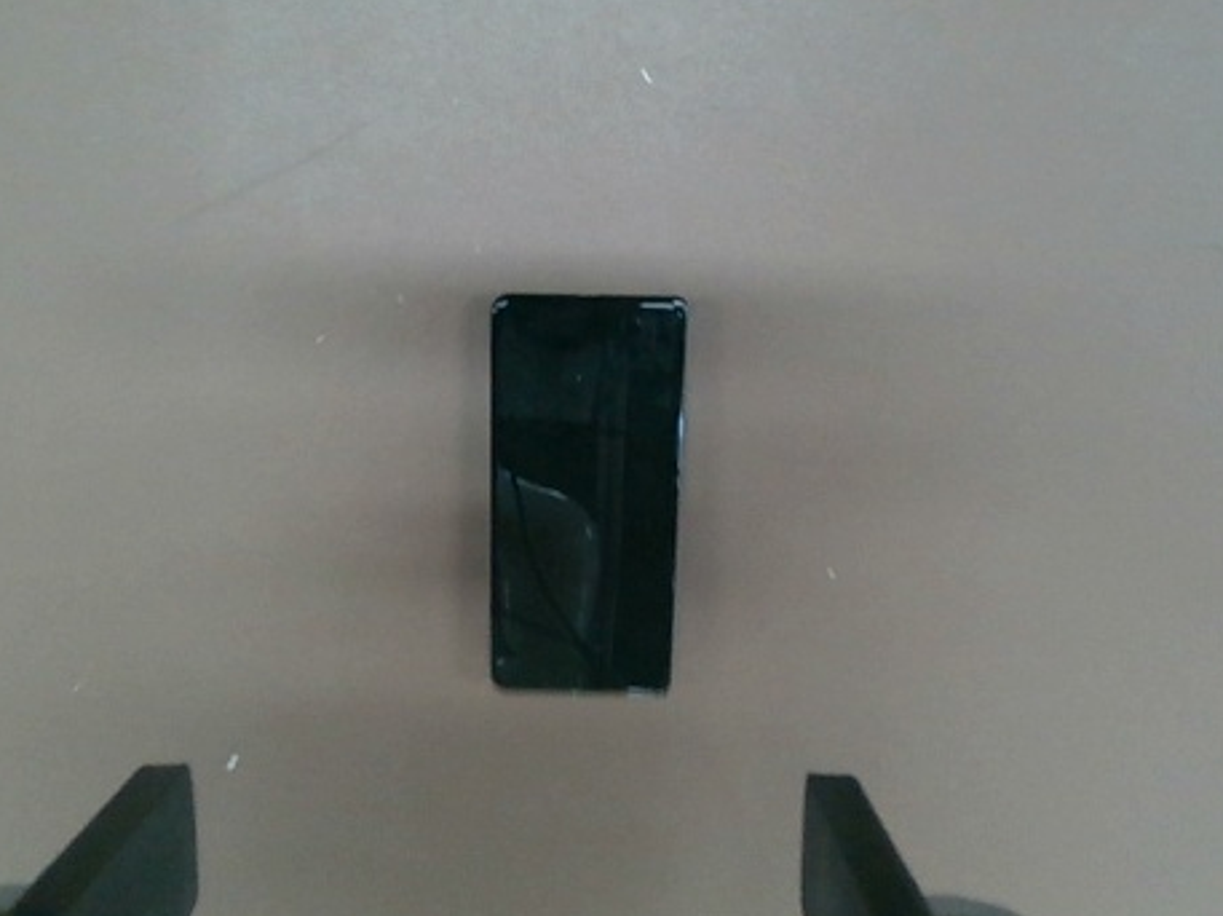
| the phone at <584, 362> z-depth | 37.3 cm |
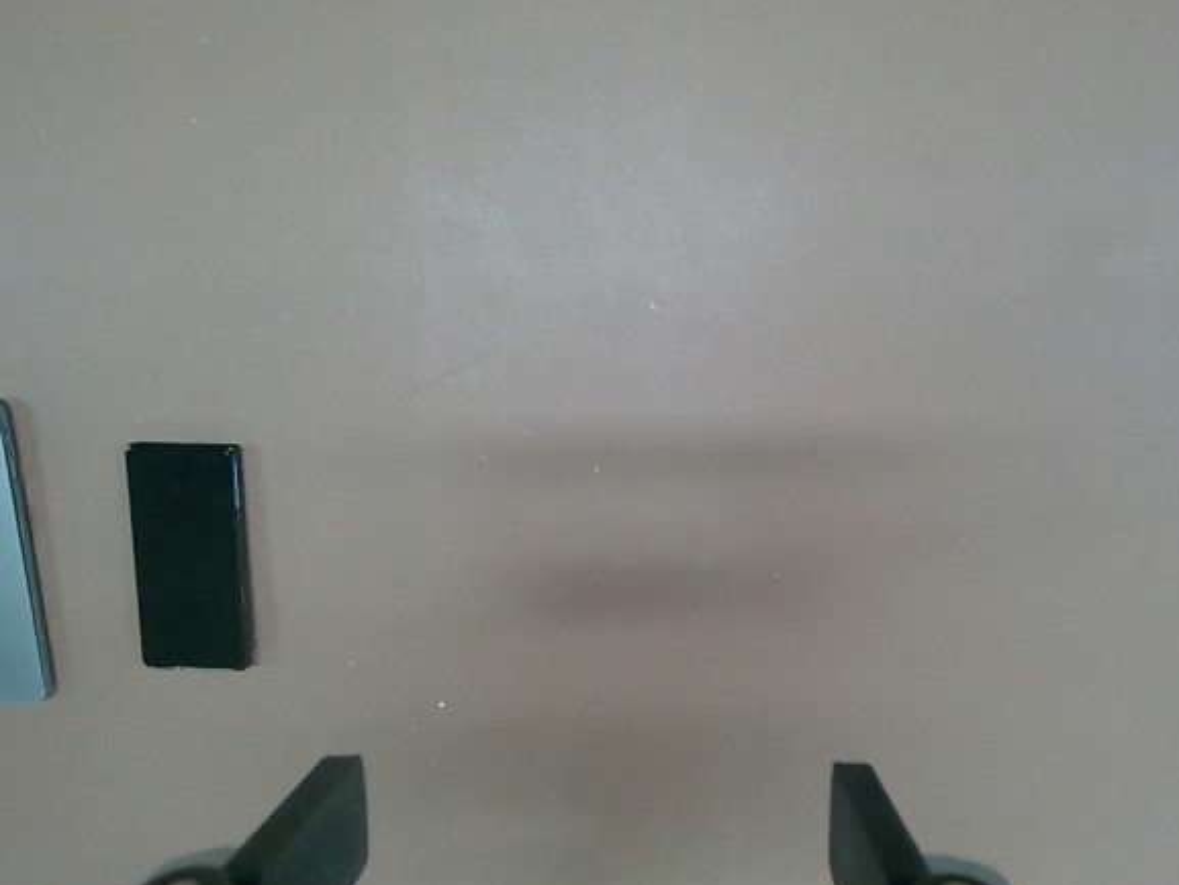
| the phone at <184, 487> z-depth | 52.7 cm |
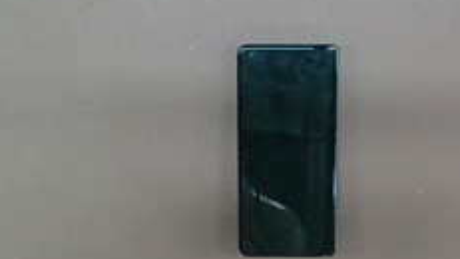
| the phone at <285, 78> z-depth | 54.5 cm |
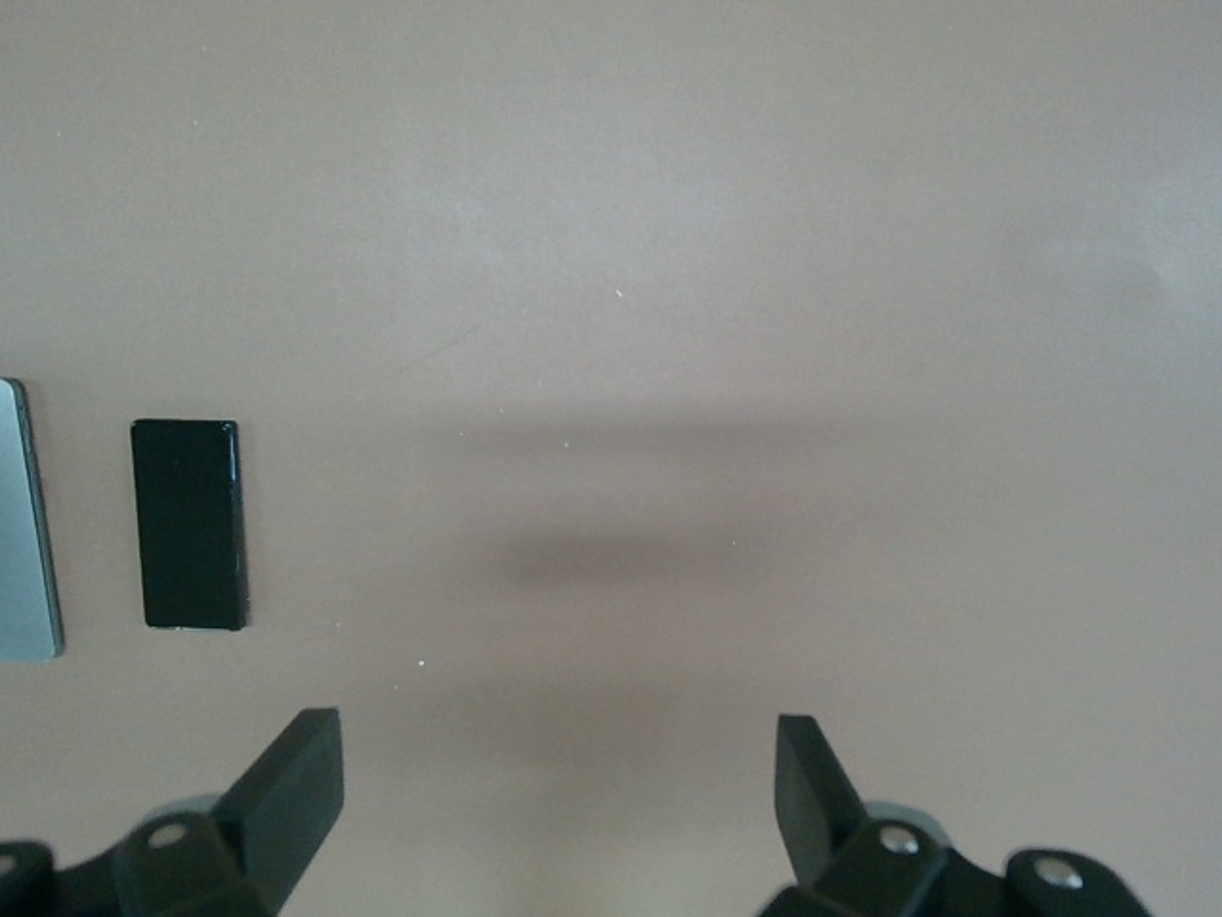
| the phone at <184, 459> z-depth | 53.1 cm |
